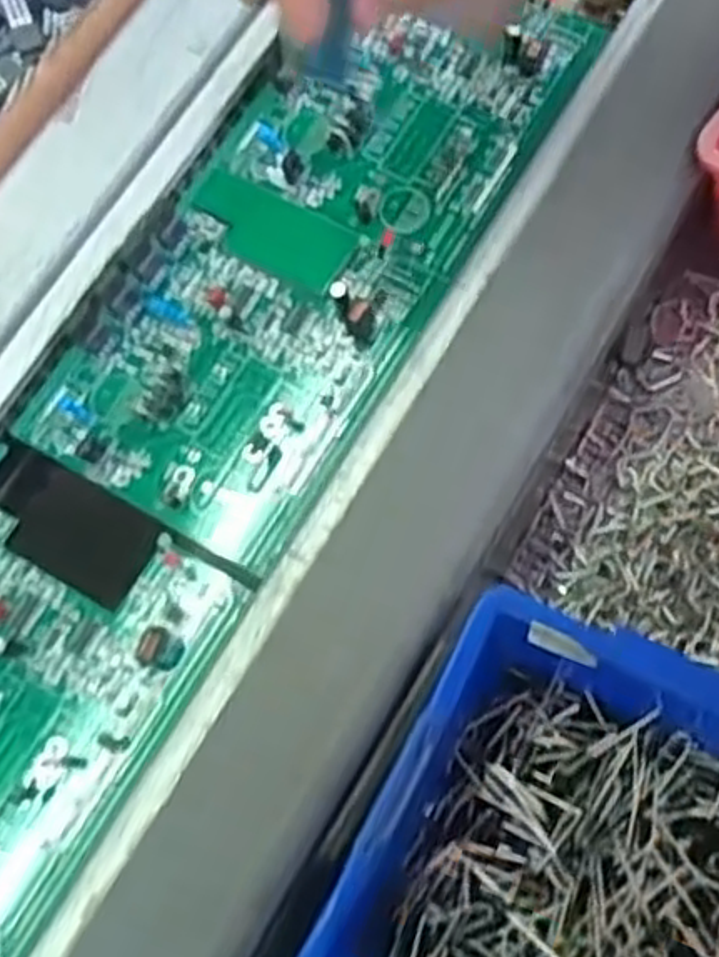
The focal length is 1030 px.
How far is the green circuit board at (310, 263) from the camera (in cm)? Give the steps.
Edge pixels: (570, 14), (215, 565)
Real size ≈ 21.4 cm
Size in the image = √((570 − 215)² + (565 − 14)²) = 655 px
Distance = focal length × real size / size in the image = 1030 × 21.4 / 655 = 33.7 cm
